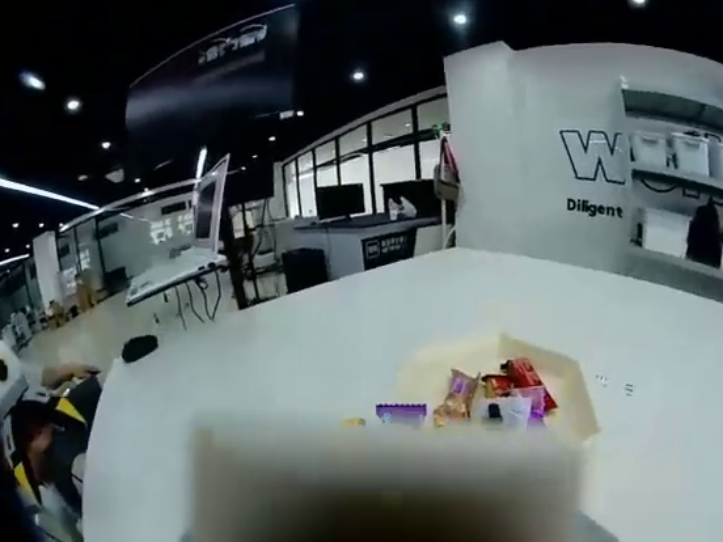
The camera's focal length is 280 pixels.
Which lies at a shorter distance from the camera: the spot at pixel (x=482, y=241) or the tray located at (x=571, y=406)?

the tray located at (x=571, y=406)

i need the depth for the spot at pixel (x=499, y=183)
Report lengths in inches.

approximately 84 in

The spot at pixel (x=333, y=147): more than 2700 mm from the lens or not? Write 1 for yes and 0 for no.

1

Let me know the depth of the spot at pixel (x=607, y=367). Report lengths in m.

approximately 0.24 m

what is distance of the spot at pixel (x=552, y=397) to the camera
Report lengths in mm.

approximately 201 mm

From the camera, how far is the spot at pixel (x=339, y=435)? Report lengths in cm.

approximately 22 cm

